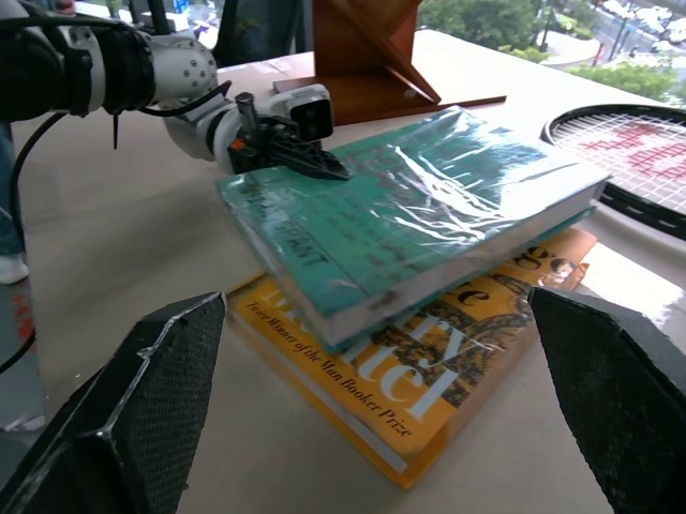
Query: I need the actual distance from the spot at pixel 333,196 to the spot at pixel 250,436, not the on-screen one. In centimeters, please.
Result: 15.0 centimeters
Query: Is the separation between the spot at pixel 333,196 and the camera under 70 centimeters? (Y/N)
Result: Y
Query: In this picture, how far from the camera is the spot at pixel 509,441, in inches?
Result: 8.0 inches
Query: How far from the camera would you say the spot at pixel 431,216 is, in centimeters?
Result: 25.3 centimeters
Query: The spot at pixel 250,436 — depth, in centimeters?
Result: 20.7 centimeters
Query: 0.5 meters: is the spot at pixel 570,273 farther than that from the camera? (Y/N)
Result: N
